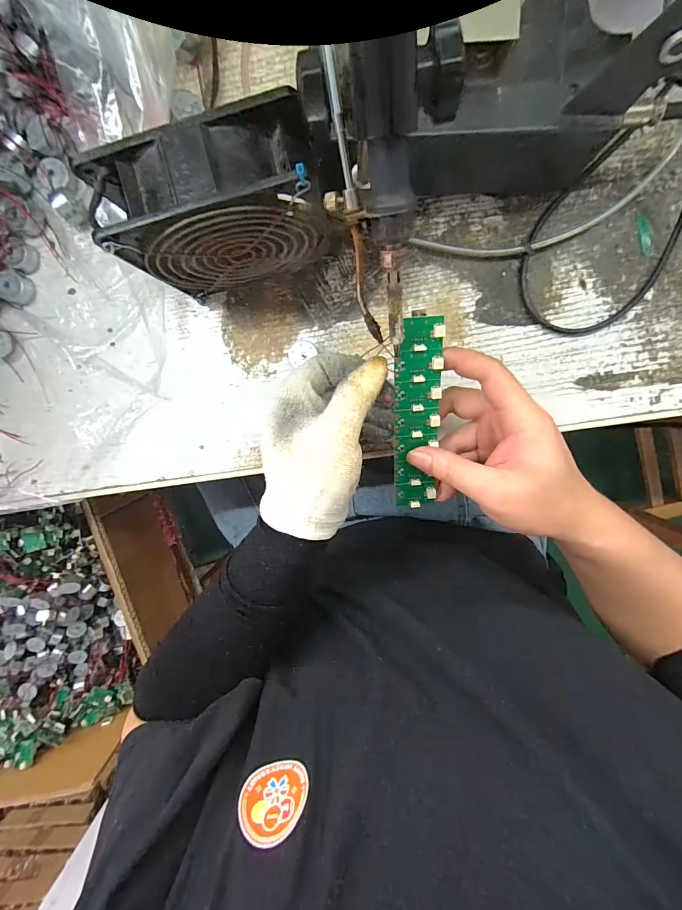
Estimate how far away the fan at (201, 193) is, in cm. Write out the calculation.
Edges: (91, 235), (314, 172)
Physical size ≈ 15.0 cm
Apparent size = √((314 - 91)² + (235 - 172)²) = 232 px
Focal length ≈ 370 px
Depth = focal length · physical size / apparent size = 370 · 15.0 / 232 = 23.9 cm
